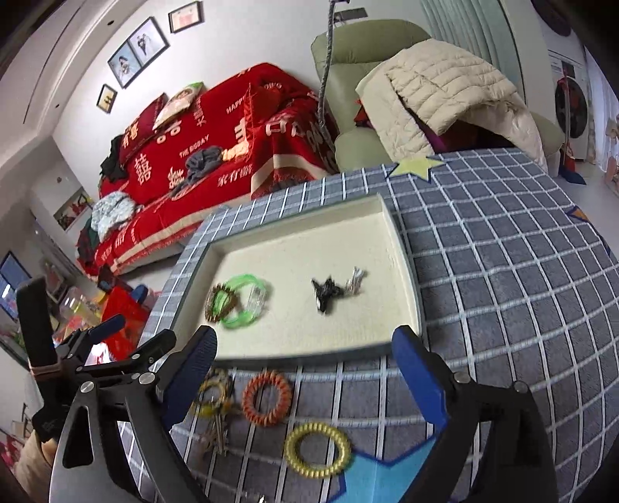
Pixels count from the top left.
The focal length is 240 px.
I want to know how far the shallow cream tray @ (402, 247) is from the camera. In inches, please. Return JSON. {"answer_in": 8.9}
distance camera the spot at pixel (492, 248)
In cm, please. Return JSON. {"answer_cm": 20.7}
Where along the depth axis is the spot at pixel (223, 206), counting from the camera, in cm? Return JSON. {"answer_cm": 109.7}
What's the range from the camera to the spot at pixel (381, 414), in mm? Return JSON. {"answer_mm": 156}
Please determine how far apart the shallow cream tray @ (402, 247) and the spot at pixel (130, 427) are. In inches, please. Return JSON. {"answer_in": 17.4}
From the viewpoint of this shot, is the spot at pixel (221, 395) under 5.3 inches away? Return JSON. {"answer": false}
